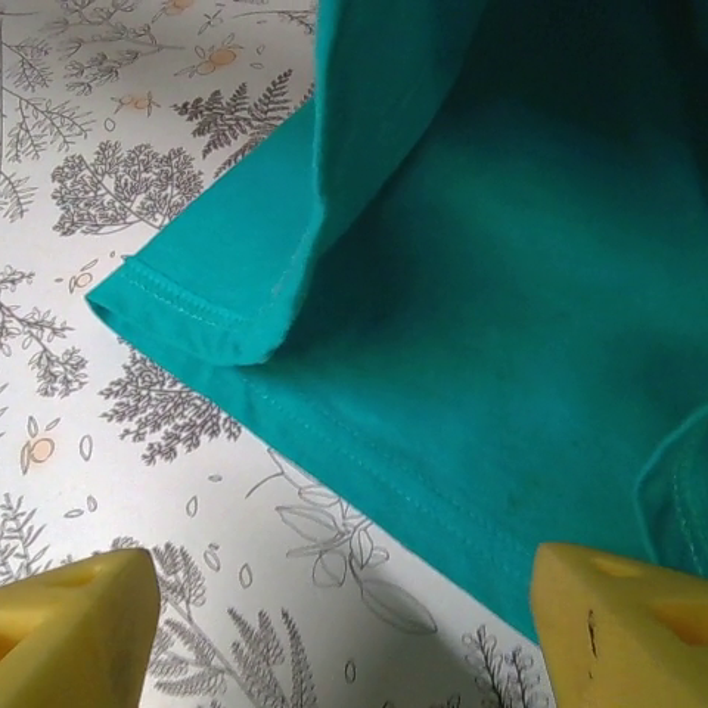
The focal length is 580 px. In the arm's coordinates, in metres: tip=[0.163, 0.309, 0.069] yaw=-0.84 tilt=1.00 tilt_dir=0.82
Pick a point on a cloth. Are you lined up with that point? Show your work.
Cloth: at (512, 316)
Where the gripper would land if lowered straight down: (372, 618)
Error right in the image ≈ 0.044 m
Error up in the image ≈ 0.077 m
Image right, in the arm's axes = (cos(yaw), sin(yaw)) = (cos(-0.84), sin(-0.84)) = (0.667, -0.745)
Image up, in the arm's axes = (-sin(yaw), cos(yaw)) = (0.745, 0.667)
Move = error right · image right + error up · image up = 0.044 · (0.667, -0.745) + 0.077 · (0.745, 0.667) = (0.087, 0.019) m
Target = tip + move = (0.163, 0.309) + (0.087, 0.019) = (0.250, 0.328) m
Length of the move = √(0.087² + 0.019²) = 0.089 m
Lined up (within 0.02 m)? 0.089 ≥ 0.02, so no
